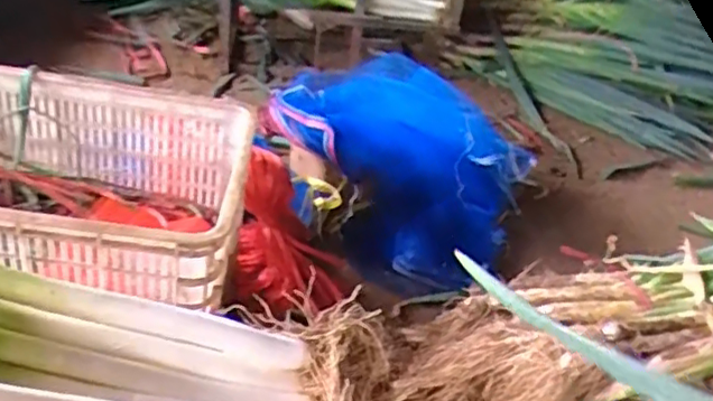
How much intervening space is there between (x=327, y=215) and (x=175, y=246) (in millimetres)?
472

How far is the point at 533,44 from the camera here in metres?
1.80

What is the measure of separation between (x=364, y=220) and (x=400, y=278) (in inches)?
4.69

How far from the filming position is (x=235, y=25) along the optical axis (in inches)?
69.18

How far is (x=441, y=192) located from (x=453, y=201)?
24 mm

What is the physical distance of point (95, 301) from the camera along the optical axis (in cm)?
54.4

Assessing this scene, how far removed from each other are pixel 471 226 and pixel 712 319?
0.49 metres

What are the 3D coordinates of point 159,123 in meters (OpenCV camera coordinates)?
(-0.273, -0.107, 0.956)

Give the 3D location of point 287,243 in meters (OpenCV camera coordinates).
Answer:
(-0.106, 0.066, 1.060)

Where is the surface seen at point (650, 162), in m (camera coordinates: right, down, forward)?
(0.718, -0.092, 1.682)

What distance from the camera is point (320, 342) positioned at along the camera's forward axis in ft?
1.92

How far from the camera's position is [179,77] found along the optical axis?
1.54 meters

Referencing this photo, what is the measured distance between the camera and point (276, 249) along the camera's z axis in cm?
107.0

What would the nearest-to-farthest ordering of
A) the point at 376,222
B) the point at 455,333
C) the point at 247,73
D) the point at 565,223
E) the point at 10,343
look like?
the point at 10,343 → the point at 455,333 → the point at 376,222 → the point at 565,223 → the point at 247,73

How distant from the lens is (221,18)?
1625 mm

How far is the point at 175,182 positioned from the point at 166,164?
0.112ft

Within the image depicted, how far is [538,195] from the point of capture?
145.3cm

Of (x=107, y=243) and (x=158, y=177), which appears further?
(x=158, y=177)

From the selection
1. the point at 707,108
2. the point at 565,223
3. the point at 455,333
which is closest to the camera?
the point at 455,333

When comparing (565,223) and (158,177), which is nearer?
(158,177)

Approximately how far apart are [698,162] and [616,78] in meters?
0.35

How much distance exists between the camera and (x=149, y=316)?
558 mm

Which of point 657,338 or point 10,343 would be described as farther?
point 657,338
